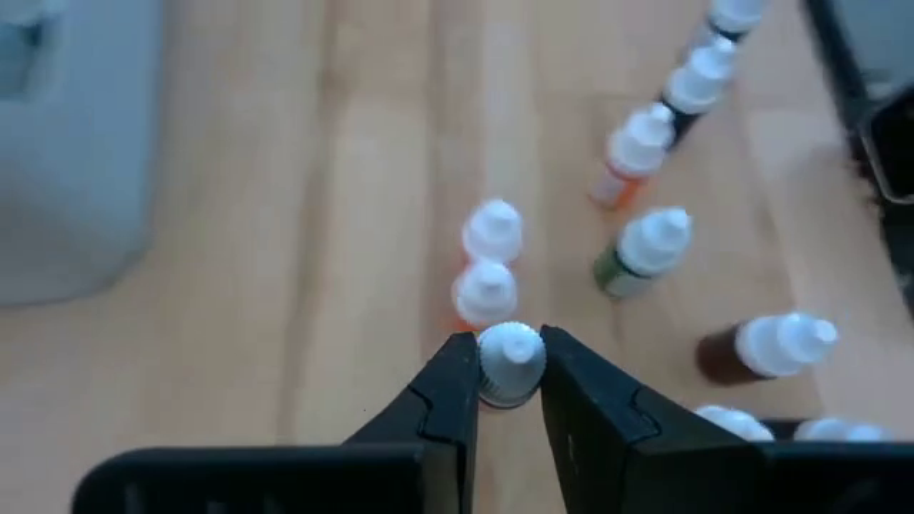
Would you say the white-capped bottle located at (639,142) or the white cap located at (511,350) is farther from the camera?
The white-capped bottle.
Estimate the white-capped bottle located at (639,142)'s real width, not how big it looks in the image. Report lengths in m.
Roughly 0.020 metres.
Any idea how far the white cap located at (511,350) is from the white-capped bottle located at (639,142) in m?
Roughly 0.095 metres.
